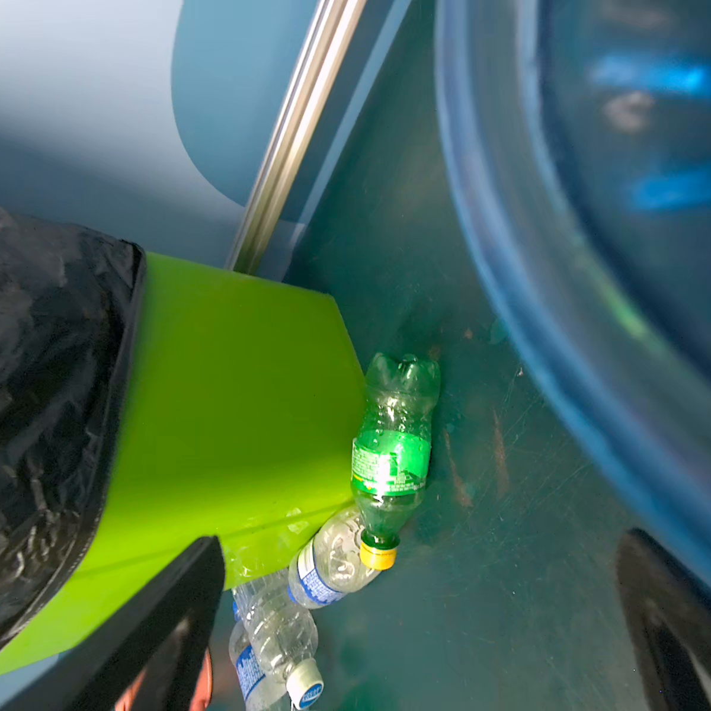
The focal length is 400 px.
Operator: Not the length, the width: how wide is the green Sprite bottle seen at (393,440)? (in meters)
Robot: 0.059
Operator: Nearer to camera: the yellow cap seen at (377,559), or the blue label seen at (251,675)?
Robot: yellow cap
